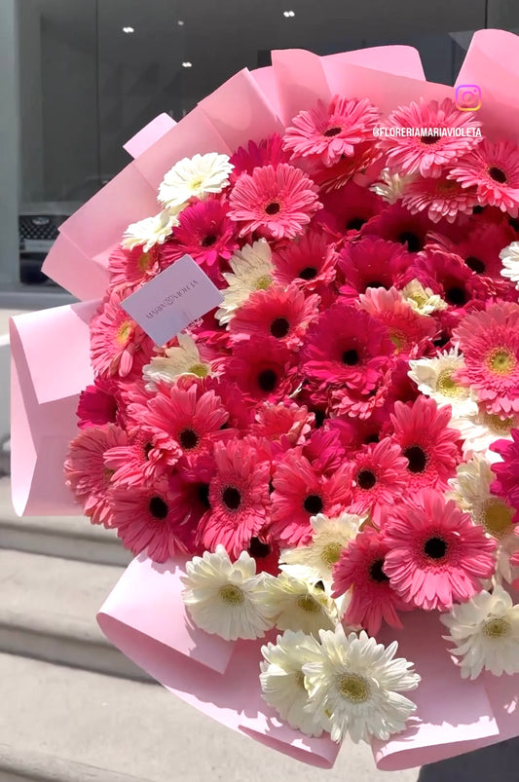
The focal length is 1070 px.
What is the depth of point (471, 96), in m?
1.129
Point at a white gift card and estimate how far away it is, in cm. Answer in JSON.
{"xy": [172, 300], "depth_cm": 109.4}
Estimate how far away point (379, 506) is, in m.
0.951
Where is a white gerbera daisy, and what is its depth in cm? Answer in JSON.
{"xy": [359, 686], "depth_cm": 93.1}
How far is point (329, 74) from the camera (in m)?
1.206
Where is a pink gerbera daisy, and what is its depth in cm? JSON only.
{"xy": [435, 552], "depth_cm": 92.6}
